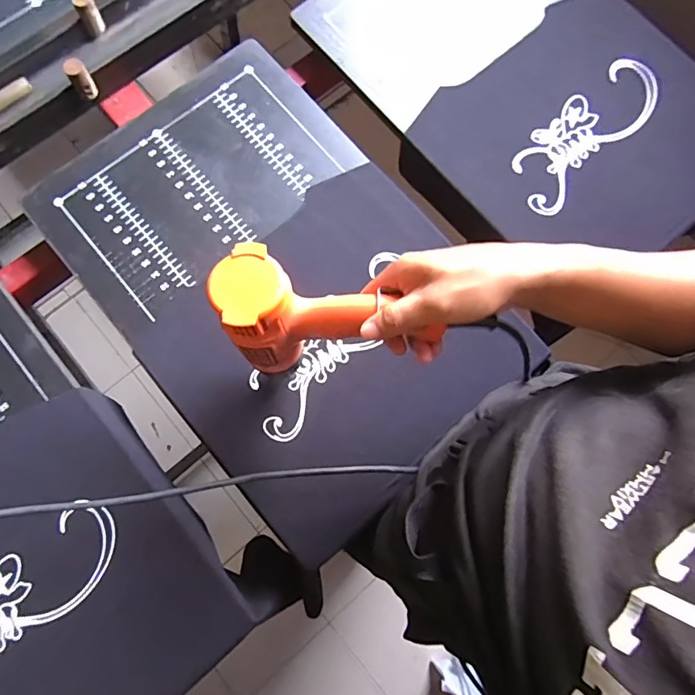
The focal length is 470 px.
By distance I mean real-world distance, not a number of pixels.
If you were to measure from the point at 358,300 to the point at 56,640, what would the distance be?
50.1cm

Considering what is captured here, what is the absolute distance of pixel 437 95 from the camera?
675 mm

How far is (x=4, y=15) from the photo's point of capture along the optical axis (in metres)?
0.628

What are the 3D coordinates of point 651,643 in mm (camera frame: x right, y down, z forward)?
(124, 122, 207)

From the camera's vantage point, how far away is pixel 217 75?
2.113ft

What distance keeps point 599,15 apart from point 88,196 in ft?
2.581

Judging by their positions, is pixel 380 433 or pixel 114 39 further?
pixel 114 39

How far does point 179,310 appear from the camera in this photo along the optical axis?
569 mm

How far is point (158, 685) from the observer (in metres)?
0.507

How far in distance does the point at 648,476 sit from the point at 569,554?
0.232 feet

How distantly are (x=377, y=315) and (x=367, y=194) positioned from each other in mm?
328

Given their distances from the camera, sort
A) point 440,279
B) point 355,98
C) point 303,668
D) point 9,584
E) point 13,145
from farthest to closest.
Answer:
point 303,668, point 355,98, point 13,145, point 9,584, point 440,279

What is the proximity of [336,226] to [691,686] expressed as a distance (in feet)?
1.763

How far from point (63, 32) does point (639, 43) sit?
2.722ft

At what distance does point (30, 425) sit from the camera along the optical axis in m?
0.521

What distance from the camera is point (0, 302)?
545 mm

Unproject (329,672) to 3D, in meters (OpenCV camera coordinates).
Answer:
(-0.058, 0.941, 1.365)

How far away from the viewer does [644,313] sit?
371 mm

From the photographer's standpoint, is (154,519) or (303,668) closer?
(154,519)

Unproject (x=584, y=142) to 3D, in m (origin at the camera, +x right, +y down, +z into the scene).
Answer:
(0.330, -0.289, 0.684)

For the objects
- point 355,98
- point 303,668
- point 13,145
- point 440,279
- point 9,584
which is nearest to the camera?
point 440,279

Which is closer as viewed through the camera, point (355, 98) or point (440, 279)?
point (440, 279)

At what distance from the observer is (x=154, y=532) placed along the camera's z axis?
19.85 inches
